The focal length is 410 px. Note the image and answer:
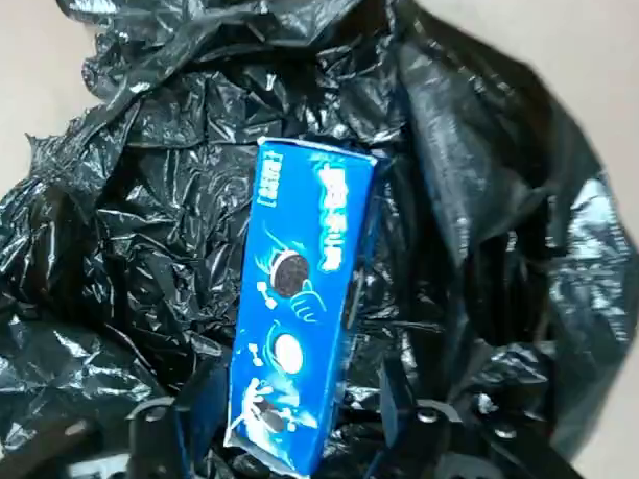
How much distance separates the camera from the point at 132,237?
0.275 meters

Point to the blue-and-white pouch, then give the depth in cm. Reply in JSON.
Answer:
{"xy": [301, 298], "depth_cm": 19.4}

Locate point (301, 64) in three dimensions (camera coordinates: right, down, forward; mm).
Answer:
(-10, -93, 215)

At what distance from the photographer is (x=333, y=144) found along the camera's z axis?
0.219 meters

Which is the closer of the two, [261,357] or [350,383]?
[261,357]

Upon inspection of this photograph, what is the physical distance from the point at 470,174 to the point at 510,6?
0.387 feet

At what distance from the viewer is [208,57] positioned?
0.222 metres

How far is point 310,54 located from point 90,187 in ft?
0.527

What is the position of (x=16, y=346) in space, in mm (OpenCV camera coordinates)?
(-185, 66, 247)

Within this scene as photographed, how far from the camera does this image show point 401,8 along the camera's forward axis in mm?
163

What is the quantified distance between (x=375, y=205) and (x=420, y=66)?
0.224 ft

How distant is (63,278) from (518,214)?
27.8cm

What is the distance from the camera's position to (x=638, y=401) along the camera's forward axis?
22.2 centimetres

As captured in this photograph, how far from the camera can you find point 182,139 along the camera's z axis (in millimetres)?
248

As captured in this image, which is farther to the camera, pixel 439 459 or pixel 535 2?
pixel 535 2

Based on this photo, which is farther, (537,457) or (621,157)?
(621,157)

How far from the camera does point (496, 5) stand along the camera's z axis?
0.647ft

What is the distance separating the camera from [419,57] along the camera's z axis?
154mm
